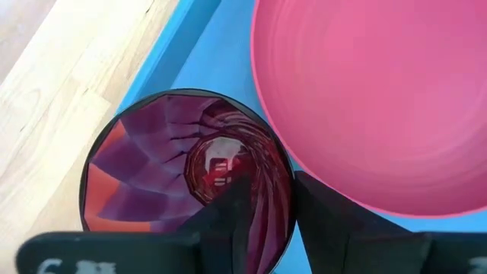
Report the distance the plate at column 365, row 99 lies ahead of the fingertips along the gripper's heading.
About 11.5 centimetres.

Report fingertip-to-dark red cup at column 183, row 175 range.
About 3.8 centimetres.

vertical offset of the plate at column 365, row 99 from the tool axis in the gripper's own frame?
Up 1.6 centimetres.

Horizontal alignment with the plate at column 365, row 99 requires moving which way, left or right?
Right.

